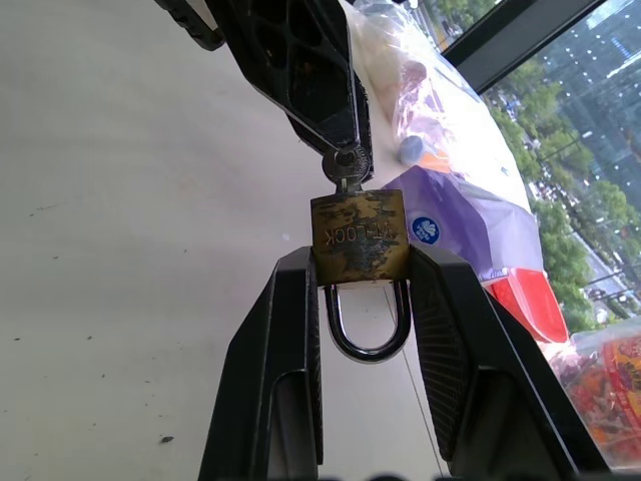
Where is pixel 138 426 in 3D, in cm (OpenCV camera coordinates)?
(-7.2, 7.6, 15.9)

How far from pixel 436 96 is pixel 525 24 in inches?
22.44

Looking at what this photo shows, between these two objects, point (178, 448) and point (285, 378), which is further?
point (178, 448)

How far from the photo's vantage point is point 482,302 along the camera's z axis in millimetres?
69

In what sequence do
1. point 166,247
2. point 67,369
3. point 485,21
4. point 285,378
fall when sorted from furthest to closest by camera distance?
1. point 485,21
2. point 166,247
3. point 67,369
4. point 285,378

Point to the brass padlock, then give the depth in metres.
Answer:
(359,235), 0.097 metres

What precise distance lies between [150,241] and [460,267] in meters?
0.17

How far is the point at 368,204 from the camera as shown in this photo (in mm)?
99

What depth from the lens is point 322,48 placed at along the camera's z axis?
0.10m

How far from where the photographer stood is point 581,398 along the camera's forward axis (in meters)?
0.36

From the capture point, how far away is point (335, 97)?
0.10m

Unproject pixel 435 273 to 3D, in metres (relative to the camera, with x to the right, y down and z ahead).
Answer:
(0.023, 0.006, 0.077)

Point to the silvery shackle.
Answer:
[370, 322]

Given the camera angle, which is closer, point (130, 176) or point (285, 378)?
point (285, 378)

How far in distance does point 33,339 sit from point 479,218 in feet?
0.96

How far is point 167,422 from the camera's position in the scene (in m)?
0.17

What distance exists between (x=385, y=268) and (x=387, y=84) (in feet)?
1.43

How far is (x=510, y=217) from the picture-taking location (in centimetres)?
31.6

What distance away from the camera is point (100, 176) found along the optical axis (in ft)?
0.67
